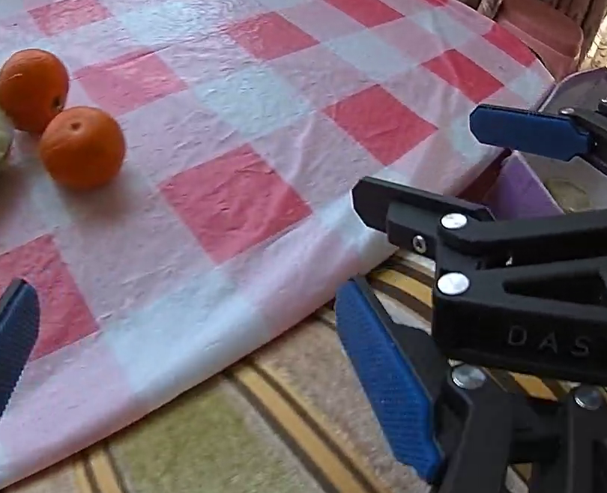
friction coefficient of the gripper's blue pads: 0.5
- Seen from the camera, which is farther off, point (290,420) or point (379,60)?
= point (379,60)
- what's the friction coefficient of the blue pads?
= the blue pads have a friction coefficient of 0.5.
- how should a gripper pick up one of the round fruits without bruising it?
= gently, with a light grip around its sides
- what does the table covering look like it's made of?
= thin plastic or vinyl
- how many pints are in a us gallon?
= 8 pints
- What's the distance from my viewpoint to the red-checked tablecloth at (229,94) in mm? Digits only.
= 266
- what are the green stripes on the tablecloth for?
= the tablecloth doesn't have green stripes, it has a red, pink and pale checked pattern.
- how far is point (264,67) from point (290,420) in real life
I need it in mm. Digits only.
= 223
